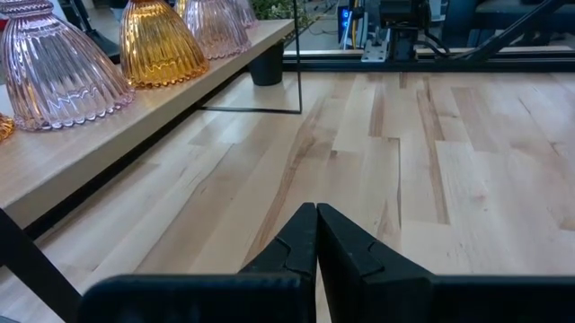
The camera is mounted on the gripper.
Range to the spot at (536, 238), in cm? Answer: Around 25.1 centimetres.
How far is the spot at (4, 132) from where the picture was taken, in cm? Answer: The camera is 16.7 centimetres from the spot at (4, 132).
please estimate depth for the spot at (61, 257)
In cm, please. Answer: The depth is 28.5 centimetres.
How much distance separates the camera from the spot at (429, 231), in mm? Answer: The depth is 268 millimetres.
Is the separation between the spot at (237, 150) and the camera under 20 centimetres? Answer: No.
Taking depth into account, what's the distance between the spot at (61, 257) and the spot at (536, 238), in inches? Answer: roughly 17.5 inches
